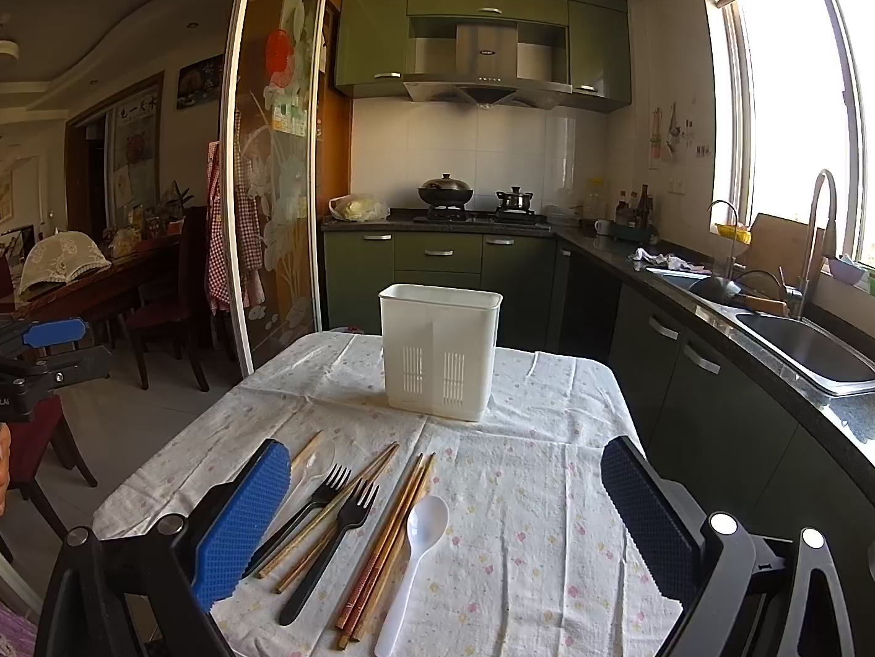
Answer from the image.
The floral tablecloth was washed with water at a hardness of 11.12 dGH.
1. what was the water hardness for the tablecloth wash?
11.12 dGH
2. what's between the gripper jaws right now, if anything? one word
Nothing
3. I'm wondering whether the white caddy seen at [439, 352] is less wide than 30 cm. Write 1 for yes and 0 for no.
1
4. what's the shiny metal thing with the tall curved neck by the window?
It's a kitchen sink faucet.
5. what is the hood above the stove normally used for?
It pulls smoke, steam and cooking smells out of the kitchen.
6. checking depth order, the white caddy seen at [439, 352] or the counter seen at [739, 356] nearer the camera? Tell me briefly.
The white caddy is nearer the lens.
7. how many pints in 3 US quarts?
There are 6 US pints in 3 US quarts.
